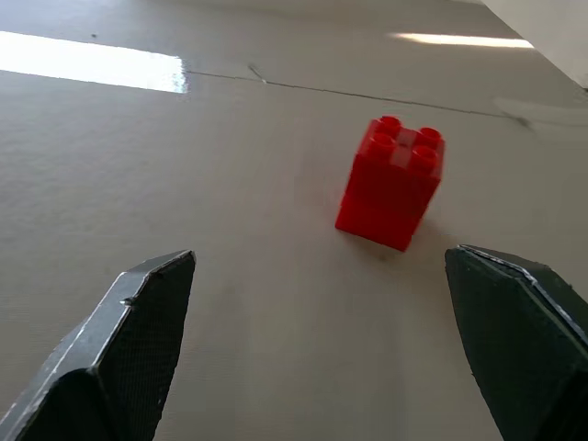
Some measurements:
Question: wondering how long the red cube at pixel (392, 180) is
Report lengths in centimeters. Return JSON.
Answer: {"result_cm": 5.2}

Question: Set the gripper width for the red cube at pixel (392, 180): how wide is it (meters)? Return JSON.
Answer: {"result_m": 0.033}

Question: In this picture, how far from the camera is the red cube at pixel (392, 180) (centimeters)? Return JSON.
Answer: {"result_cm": 14.3}

